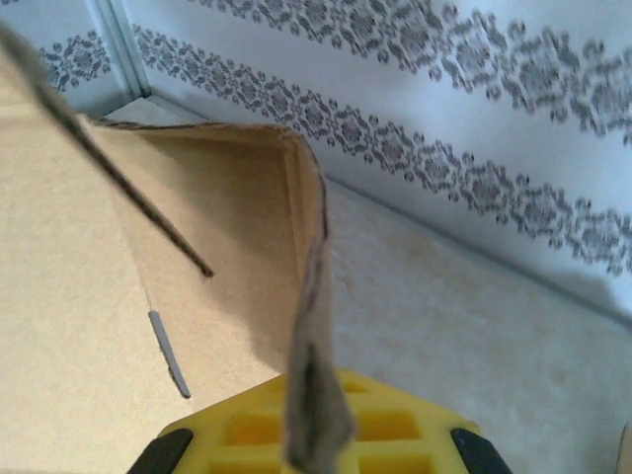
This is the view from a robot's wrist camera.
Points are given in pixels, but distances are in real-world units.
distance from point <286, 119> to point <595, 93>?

36.5 centimetres

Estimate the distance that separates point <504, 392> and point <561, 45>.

30.1 centimetres

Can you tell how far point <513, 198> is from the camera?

41.5 centimetres

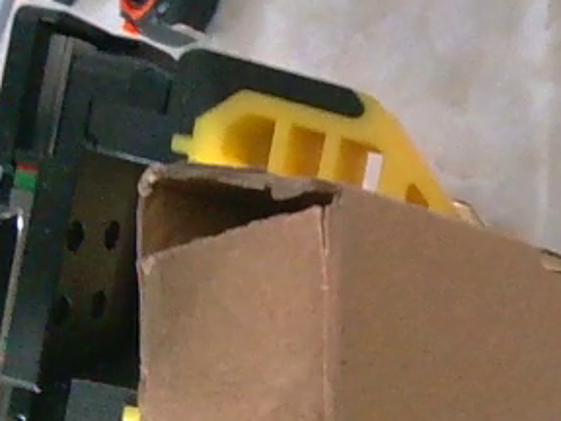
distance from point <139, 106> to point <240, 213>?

5.3 centimetres

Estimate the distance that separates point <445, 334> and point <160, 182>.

5.1 centimetres

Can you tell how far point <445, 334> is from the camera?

10.8 centimetres

